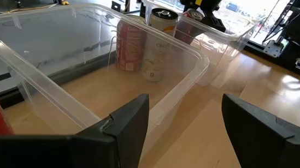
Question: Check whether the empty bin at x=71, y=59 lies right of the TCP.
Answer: No

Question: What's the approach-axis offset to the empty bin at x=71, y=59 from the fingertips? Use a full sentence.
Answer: Along the gripper's pointing direction, the empty bin at x=71, y=59 lies ahead of the fingertips by 25.0 cm.

